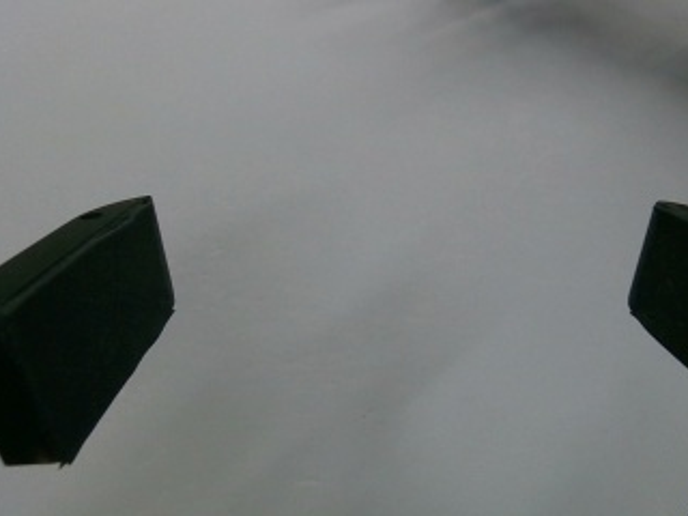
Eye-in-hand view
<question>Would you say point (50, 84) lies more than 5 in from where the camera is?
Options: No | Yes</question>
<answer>Yes</answer>
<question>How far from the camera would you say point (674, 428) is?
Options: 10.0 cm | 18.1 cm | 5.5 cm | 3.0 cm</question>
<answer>18.1 cm</answer>
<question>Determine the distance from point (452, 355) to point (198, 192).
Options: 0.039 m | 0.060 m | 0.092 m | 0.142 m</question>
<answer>0.142 m</answer>
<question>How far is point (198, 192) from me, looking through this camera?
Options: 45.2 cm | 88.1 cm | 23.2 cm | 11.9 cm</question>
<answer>23.2 cm</answer>
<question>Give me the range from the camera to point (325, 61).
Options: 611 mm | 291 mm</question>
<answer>291 mm</answer>
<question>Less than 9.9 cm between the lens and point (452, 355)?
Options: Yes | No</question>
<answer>No</answer>
